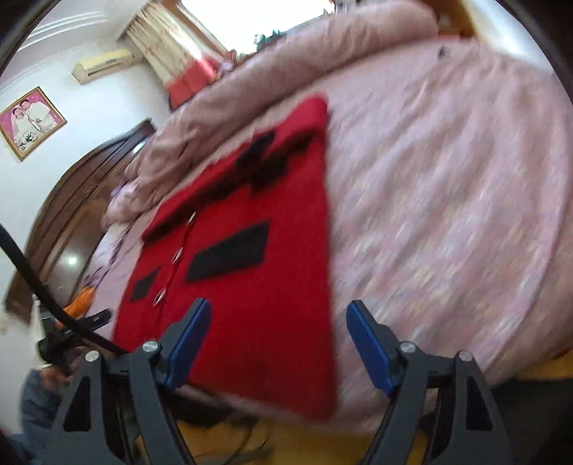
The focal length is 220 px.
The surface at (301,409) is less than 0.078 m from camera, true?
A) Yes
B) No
B
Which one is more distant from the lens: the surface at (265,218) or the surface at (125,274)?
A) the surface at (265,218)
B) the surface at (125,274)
B
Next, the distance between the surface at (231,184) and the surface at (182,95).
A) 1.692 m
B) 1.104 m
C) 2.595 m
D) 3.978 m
C
